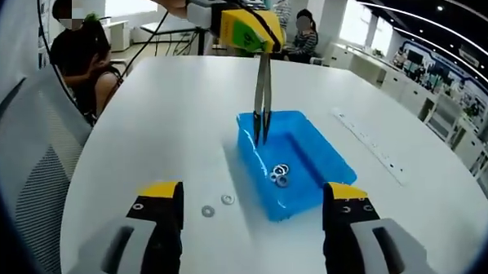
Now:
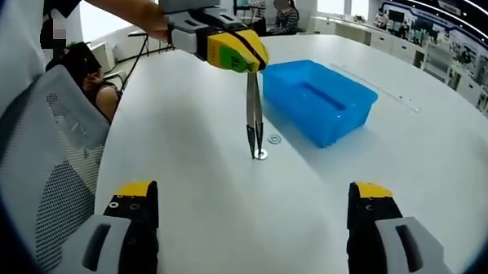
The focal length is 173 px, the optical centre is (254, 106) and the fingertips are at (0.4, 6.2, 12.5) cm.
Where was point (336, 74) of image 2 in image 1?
[322, 138]
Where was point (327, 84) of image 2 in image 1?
[310, 145]
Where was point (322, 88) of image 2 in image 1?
[305, 147]
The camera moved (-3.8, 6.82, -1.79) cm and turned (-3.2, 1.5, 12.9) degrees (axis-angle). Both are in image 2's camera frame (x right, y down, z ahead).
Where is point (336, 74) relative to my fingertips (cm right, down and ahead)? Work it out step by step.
Match in image 1: (322, 138)
Lens distortion: too large to triangulate
Estimated depth ≈ 27.5 cm
Right of the camera ≈ 14.4 cm
Down from the camera ≈ -5.7 cm
Offset = (right, down, depth) - fingertips = (14.4, -5.7, 27.5) - (0.4, 6.2, 12.5) = (14.0, -11.9, 15.0) cm
If I closed now, would that point be between the fingertips? no
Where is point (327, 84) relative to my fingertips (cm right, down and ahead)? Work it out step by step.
Match in image 1: (310, 145)
Lens distortion: too large to triangulate
Estimated depth ≈ 29.7 cm
Right of the camera ≈ 13.5 cm
Down from the camera ≈ -4.2 cm
Offset = (right, down, depth) - fingertips = (13.5, -4.2, 29.7) - (0.4, 6.2, 12.5) = (13.1, -10.4, 17.2) cm
If I closed now, would that point be between the fingertips? no
